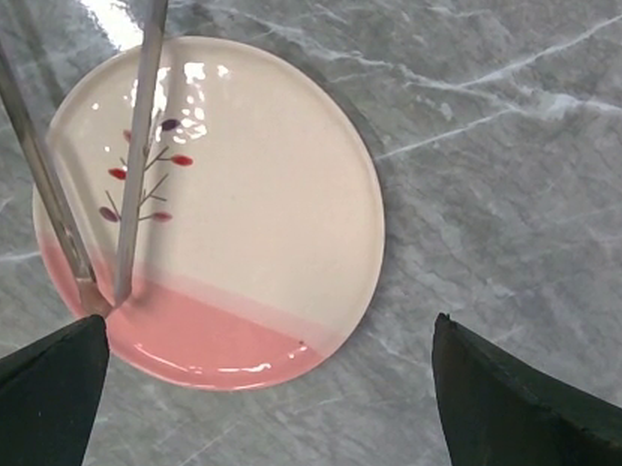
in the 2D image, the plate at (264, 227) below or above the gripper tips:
Above.
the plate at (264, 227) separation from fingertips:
19 cm.
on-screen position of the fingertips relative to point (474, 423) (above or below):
Above.
